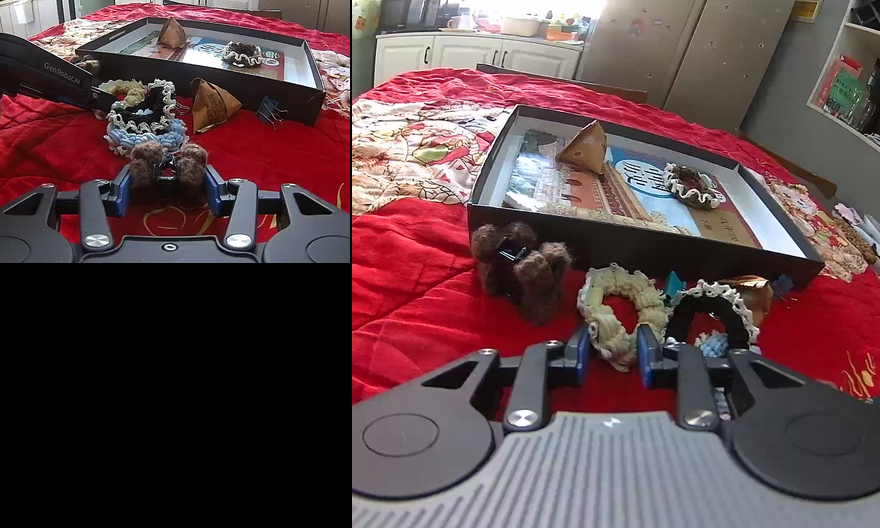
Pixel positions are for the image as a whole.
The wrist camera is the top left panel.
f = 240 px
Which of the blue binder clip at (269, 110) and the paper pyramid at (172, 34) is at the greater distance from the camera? The paper pyramid.
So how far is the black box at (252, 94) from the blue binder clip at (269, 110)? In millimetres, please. 25 millimetres.
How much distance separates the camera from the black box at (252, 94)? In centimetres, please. 24.0 centimetres.
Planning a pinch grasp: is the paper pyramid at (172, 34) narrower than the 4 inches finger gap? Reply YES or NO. YES.
